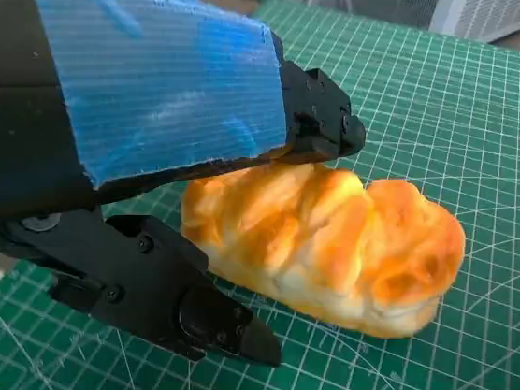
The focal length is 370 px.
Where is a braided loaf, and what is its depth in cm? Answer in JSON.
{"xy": [327, 243], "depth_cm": 12.5}
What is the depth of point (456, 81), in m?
0.245
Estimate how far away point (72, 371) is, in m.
0.136
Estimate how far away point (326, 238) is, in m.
0.126
